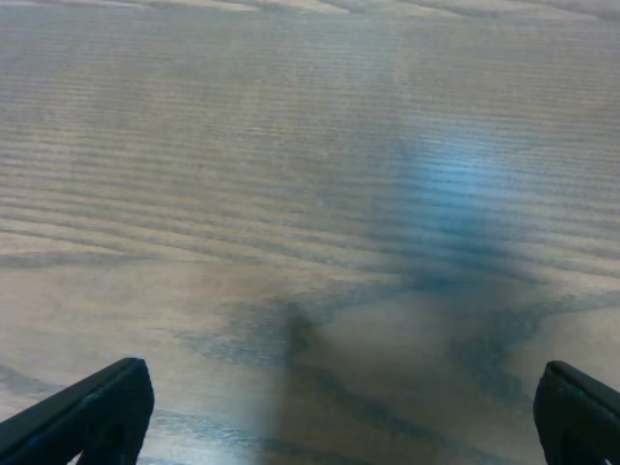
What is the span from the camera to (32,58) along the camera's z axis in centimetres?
28.3

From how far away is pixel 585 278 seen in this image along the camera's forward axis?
0.183 m

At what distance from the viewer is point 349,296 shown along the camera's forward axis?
0.192 metres

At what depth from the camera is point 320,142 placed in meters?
0.230

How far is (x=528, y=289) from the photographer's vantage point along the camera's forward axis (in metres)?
0.184

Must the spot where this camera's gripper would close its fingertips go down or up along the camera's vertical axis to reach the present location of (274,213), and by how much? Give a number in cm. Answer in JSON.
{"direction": "up", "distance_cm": 4.3}

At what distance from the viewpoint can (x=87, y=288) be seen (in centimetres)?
20.7

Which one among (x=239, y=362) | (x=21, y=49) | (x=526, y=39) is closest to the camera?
(x=239, y=362)

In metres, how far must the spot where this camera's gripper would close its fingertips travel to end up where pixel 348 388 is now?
0.086

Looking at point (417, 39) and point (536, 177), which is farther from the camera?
point (417, 39)

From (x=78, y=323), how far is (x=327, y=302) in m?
0.116

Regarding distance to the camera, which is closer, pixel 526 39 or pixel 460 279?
pixel 460 279

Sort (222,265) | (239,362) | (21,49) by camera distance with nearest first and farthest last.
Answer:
1. (239,362)
2. (222,265)
3. (21,49)

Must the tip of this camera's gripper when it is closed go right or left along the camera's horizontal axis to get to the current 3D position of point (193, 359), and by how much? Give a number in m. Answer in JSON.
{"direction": "left", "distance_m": 0.057}

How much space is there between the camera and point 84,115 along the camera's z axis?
256mm

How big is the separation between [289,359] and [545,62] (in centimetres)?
22.4

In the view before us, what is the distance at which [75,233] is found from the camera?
22.1 centimetres

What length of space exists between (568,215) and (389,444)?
13.7cm

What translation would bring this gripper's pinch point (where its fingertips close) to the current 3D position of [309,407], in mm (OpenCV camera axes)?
(-6, 38, 78)

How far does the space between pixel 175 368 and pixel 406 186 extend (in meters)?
0.139

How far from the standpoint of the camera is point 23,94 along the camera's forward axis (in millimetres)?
268

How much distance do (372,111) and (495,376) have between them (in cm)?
15.1

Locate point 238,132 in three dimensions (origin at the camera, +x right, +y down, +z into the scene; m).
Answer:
(-0.040, -0.056, 0.239)

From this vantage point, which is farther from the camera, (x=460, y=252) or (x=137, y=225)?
(x=137, y=225)

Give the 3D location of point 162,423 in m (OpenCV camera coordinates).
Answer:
(-0.061, 0.079, 0.177)

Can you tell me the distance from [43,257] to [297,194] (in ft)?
0.428

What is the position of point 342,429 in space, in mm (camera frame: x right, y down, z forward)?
(13, 80, 168)
